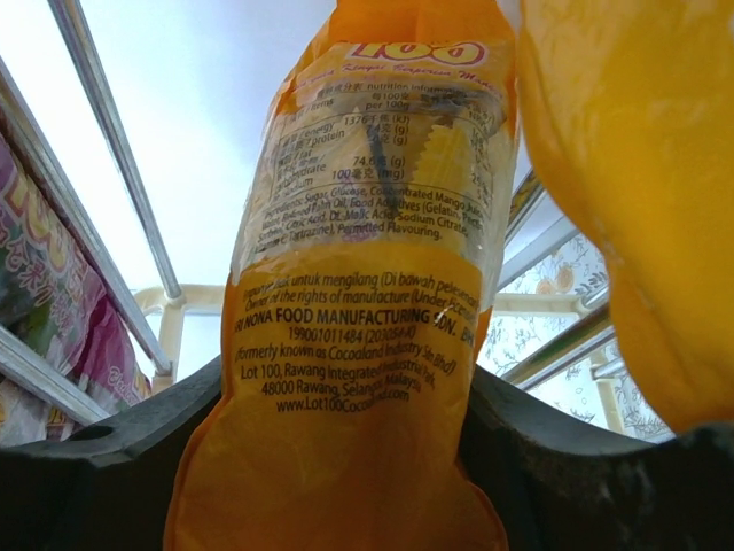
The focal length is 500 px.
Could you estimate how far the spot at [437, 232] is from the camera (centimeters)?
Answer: About 9.3 cm.
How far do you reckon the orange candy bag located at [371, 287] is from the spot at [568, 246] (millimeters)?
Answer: My estimate is 440 mm.
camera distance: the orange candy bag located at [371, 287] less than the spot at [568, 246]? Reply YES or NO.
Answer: YES.
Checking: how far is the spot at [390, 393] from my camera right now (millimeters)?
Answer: 86 mm from the camera.
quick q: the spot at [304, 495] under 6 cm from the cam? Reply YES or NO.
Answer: NO.
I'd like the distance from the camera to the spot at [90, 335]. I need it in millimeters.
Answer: Somewhere near 195 mm.
